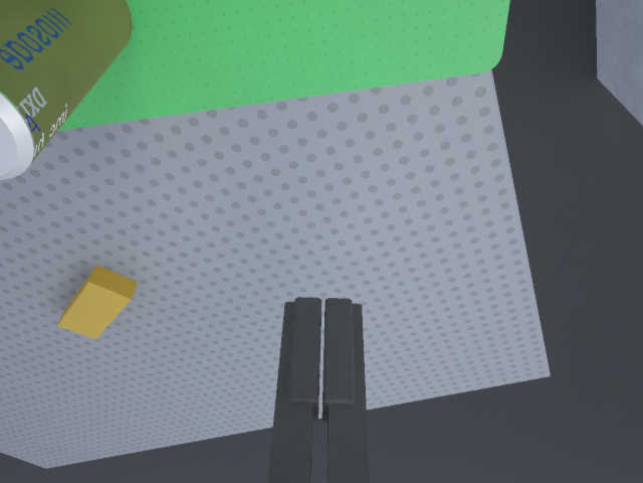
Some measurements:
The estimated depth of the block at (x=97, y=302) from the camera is 427mm.
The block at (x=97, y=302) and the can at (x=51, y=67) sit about 298mm from each other.
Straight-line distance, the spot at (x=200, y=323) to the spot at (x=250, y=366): 109mm.
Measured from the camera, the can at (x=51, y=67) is 182mm away.
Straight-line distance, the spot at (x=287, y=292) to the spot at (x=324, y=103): 214mm.
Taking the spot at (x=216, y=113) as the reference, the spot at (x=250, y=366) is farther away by 258mm.
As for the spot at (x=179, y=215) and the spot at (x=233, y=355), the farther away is the spot at (x=233, y=355).
